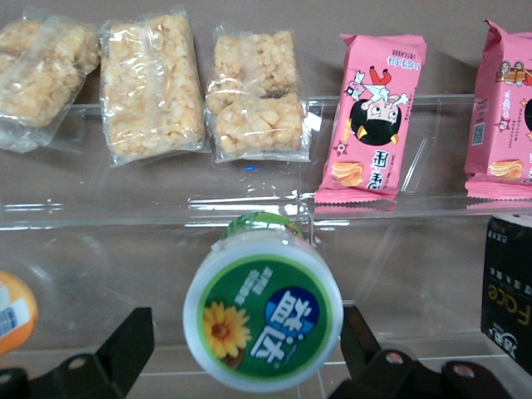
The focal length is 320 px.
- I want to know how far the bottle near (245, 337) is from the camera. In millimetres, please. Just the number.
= 107
